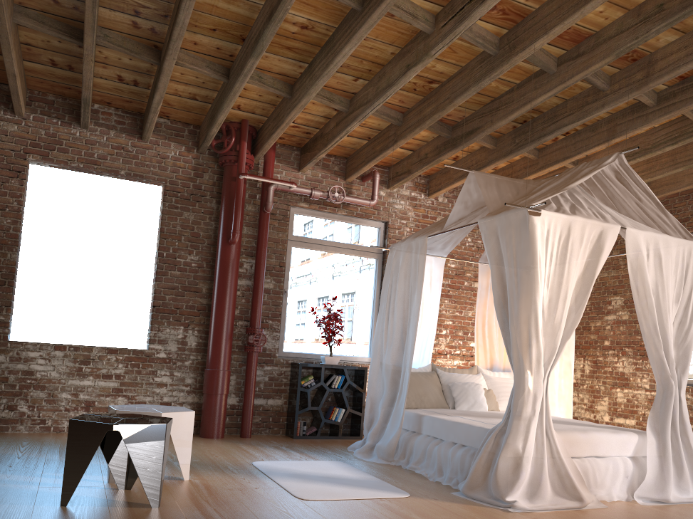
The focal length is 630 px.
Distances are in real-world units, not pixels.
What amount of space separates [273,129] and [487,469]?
398 cm

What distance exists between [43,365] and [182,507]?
3.37 m

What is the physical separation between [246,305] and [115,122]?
2348 millimetres

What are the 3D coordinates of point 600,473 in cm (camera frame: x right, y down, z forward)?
(193, 162, 456)

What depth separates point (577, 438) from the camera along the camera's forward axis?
15.0 feet

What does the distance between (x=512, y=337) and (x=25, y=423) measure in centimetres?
477

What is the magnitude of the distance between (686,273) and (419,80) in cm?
285

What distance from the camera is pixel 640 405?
293 inches

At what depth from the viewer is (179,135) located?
7.09 metres

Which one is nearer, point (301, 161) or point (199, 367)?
point (199, 367)

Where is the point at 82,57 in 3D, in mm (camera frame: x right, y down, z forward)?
(-2102, -1599, 5291)

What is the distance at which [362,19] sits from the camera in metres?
4.58

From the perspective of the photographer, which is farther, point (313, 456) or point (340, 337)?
point (340, 337)

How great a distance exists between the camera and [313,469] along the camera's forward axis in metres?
5.04

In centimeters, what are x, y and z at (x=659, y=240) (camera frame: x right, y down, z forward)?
(248, -15, 491)

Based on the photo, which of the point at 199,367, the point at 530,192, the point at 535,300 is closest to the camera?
the point at 535,300

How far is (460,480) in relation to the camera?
182 inches

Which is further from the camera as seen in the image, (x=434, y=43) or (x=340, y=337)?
(x=340, y=337)

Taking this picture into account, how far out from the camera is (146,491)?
140 inches

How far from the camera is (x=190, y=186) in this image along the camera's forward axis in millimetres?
7078

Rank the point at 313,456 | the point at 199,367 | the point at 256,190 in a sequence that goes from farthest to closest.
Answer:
the point at 256,190, the point at 199,367, the point at 313,456

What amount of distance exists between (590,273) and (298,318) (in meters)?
3.77

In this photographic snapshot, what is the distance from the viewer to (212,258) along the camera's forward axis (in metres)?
7.07
